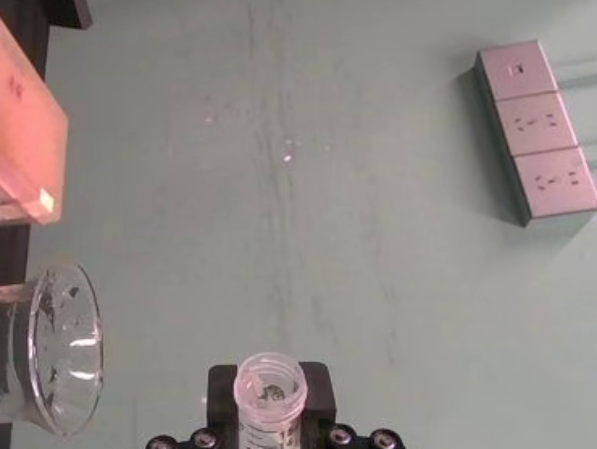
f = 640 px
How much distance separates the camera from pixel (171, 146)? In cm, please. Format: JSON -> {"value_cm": 87.3}
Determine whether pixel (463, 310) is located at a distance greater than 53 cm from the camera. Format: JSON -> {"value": true}
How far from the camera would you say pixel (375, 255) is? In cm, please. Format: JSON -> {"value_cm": 80.9}
